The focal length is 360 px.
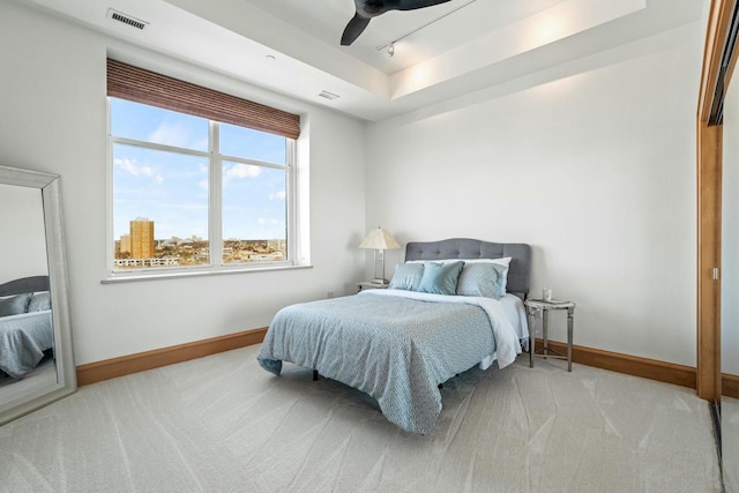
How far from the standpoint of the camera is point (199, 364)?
10.8 feet

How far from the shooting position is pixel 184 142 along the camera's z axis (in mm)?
3648

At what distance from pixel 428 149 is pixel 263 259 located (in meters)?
2.43

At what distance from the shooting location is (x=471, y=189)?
4016mm

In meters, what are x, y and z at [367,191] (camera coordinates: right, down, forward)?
(-0.02, -0.79, 5.11)

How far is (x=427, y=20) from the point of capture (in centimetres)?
316

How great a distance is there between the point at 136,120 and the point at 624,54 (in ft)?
14.3

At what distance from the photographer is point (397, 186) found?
473cm

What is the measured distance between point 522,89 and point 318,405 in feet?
11.4

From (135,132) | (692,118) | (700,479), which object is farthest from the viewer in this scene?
(135,132)

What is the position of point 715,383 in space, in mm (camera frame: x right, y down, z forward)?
(2326, 924, 2402)

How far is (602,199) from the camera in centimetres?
314

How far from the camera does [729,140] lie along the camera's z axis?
1680mm

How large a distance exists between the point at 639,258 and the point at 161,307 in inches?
164

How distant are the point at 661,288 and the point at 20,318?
467cm

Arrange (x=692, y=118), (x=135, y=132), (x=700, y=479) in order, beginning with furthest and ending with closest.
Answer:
(x=135, y=132)
(x=692, y=118)
(x=700, y=479)

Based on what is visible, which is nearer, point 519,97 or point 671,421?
point 671,421

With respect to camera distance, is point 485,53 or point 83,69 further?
point 485,53

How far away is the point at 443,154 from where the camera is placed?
4.26m

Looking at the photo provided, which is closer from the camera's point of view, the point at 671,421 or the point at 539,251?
the point at 671,421

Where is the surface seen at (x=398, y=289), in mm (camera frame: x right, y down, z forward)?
(301, 436, 3646)

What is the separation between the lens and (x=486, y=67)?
339 centimetres

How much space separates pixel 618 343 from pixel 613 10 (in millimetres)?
2642
